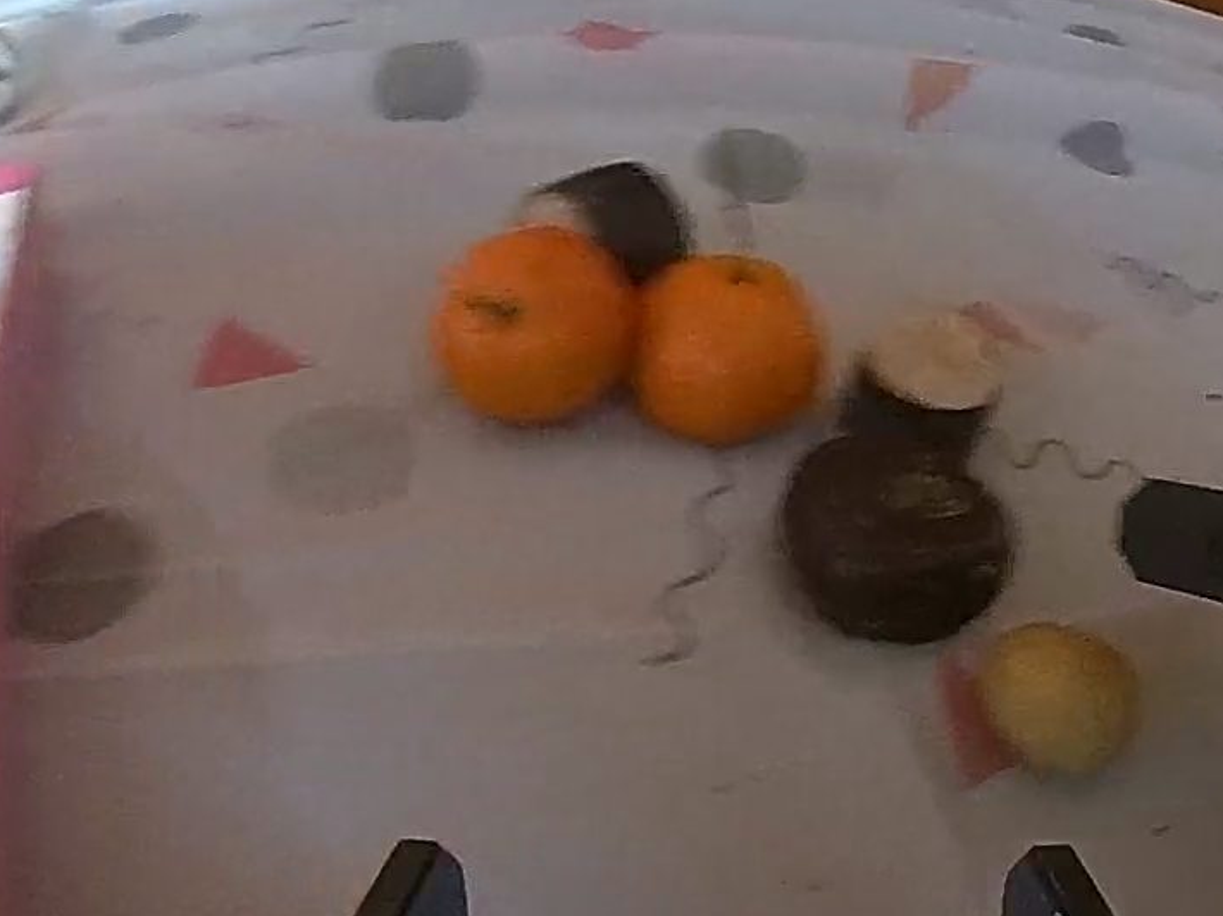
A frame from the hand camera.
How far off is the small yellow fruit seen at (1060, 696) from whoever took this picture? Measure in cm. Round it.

roughly 17 centimeters

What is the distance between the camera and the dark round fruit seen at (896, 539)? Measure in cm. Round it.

roughly 18 centimeters

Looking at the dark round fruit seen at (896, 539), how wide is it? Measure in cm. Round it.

roughly 4 centimeters

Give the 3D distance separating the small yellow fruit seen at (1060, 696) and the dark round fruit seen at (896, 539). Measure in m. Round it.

roughly 0.04 meters

